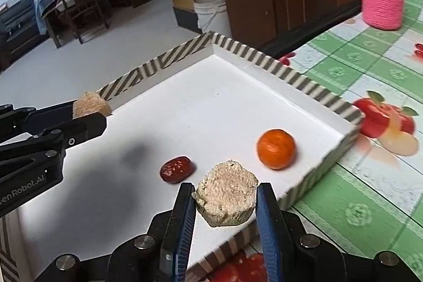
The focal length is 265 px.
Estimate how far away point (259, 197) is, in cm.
10.9
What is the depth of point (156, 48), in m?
2.13
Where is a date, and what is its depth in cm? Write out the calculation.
Position in the image: (177, 169)
Endpoints: (163, 180), (190, 160)
Size in the image = √((190 - 163)² + (180 - 160)²) = 34 px
Actual size ≈ 2.9 cm
Distance = focal length × actual size / size in the image = 265 × 2.9 / 34 = 22.6 cm
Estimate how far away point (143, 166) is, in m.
0.24
